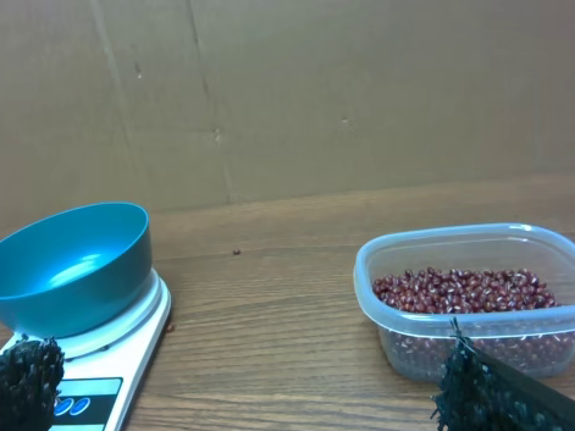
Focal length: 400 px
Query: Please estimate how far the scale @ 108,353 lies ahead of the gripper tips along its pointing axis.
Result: approx. 19.0 cm
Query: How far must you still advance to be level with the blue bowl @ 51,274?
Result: approx. 29.4 cm
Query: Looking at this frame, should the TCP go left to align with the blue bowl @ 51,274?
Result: yes
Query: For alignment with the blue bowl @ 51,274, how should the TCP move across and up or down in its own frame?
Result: 22.5 cm to the left, 16.4 cm down
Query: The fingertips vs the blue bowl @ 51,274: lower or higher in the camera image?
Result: lower
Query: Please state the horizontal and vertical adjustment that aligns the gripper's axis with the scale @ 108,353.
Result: 12.9 cm to the left, 17.8 cm down
